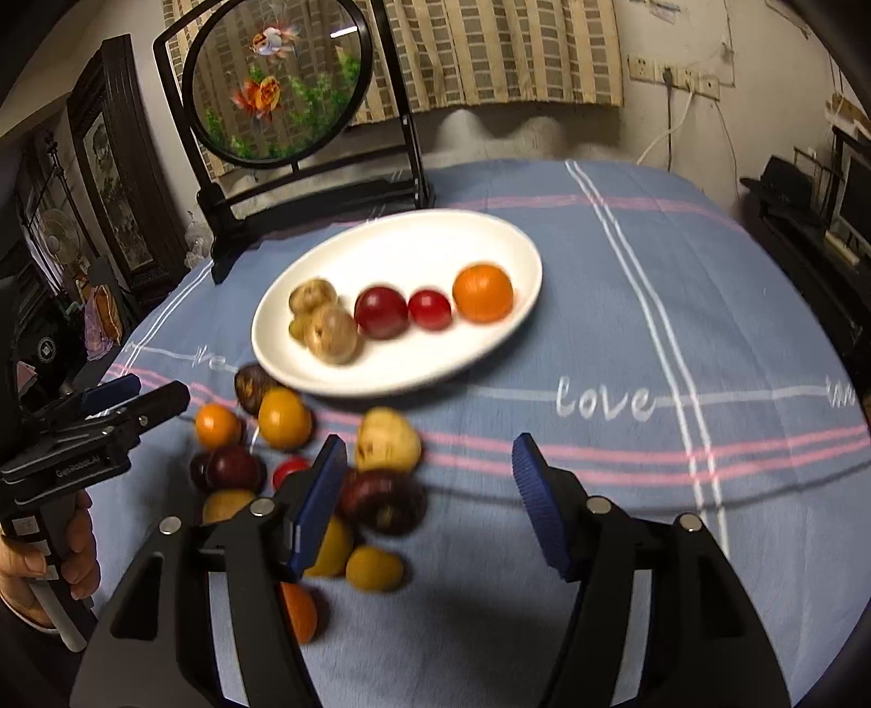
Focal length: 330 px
In a camera frame with z pointing forward, is the z-offset from the red tomato seen at (x=428, y=305) to the green-yellow fruit seen at (x=373, y=568) positive or negative?
Negative
If the black stand seen at (x=234, y=235) slid sideways at a constant speed, which way, left or right, would get it out of the photo sooner?
Left
If someone said the green-yellow fruit seen at (x=373, y=568) is farther from the camera than the red tomato seen at (x=428, y=305), would they be right or wrong?
Wrong
